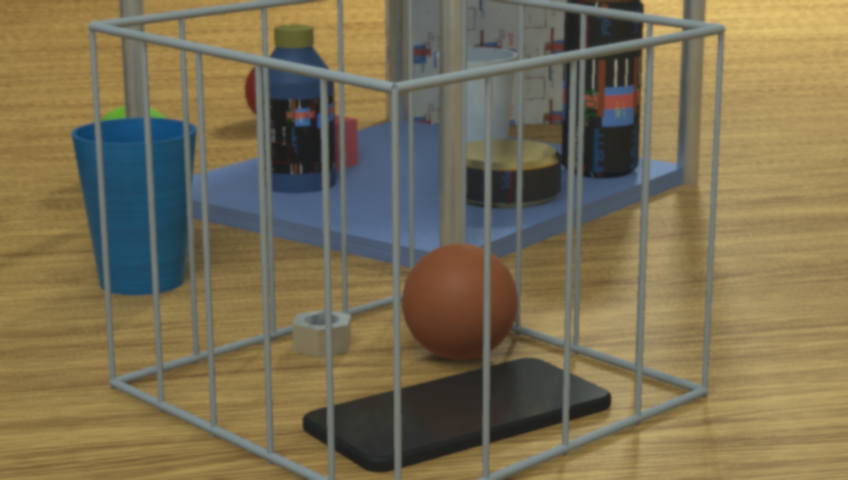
What depth would a depth sensor at the camera report for the nut at x=314, y=333 in cm?
Roughly 96.2 cm from the viewpoint.
Check the photo: how much farther is the can at x=504, y=173 than the cup at x=134, y=200 in cm?
The can at x=504, y=173 is 16.1 cm farther back.
how far away is the ball at x=458, y=301 from the camera in this shot
Give it in cm.
The ball at x=458, y=301 sits about 92.4 cm away.
Need depth of the spot at x=745, y=147 from the camera. Give it in cm.
147.4 cm or so.
